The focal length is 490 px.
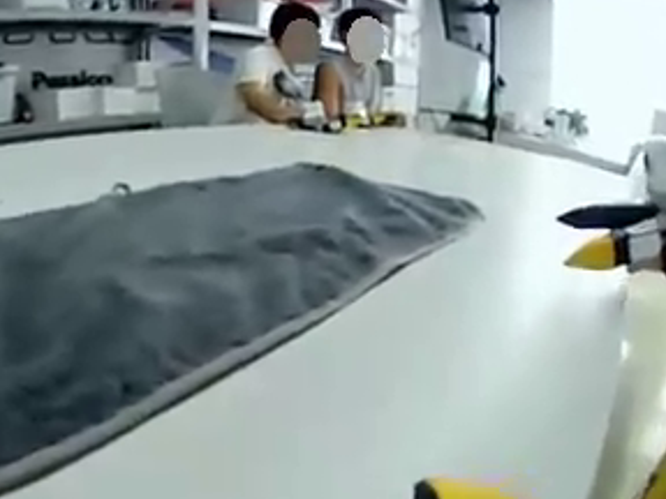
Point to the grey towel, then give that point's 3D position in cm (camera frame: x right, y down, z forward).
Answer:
[89, 313], at (-13.8, 3.7, 25.3)

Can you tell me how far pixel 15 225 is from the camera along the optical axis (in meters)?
0.367

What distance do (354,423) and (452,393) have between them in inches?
2.56

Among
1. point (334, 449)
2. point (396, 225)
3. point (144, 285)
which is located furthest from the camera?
point (396, 225)

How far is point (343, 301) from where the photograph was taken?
0.344 m

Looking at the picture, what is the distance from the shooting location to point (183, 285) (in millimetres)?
307

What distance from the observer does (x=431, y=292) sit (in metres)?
0.389

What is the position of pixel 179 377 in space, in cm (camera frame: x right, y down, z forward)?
(-7.3, 6.2, 22.2)

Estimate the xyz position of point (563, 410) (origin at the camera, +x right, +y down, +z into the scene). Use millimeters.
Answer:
(138, 86, 248)

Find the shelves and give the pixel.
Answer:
[70,15]

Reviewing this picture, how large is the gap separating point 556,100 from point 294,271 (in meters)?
5.422

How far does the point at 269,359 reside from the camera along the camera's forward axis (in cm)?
26.4

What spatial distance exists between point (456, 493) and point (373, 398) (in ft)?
0.472

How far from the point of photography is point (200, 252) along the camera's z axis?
0.363m

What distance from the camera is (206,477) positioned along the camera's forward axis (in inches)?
6.76

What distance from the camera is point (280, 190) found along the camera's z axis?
0.596 m

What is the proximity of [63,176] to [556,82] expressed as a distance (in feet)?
17.804

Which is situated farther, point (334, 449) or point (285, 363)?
point (285, 363)

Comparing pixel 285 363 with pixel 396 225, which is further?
pixel 396 225
